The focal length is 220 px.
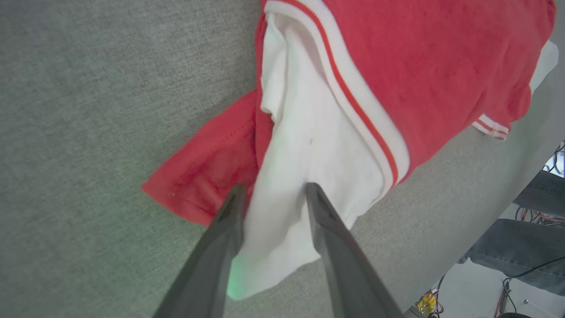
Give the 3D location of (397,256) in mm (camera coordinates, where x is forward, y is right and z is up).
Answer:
(208, 108, -91)

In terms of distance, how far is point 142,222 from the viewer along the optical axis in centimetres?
12.0

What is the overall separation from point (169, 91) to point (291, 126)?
0.07 meters

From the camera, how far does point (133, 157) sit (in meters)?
0.11

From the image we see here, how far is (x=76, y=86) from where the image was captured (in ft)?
0.32

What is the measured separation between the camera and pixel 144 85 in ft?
0.35

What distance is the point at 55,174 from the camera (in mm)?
100

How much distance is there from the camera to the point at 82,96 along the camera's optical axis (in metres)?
0.10

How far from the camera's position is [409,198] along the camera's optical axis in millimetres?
203

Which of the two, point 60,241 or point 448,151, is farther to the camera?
point 448,151

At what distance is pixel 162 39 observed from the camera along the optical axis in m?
0.11

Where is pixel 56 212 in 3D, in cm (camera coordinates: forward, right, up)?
(10.3, -11.2, -2.7)

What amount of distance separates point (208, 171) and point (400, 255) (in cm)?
19.5

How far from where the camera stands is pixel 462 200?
0.24 meters

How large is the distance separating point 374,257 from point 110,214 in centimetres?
20.0

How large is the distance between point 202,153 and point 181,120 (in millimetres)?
22

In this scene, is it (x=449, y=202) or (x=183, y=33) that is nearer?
(x=183, y=33)

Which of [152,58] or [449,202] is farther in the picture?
[449,202]

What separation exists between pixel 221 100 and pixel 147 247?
0.09 metres

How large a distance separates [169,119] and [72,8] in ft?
0.21

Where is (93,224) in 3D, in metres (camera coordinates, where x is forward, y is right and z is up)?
(0.111, -0.098, -0.034)
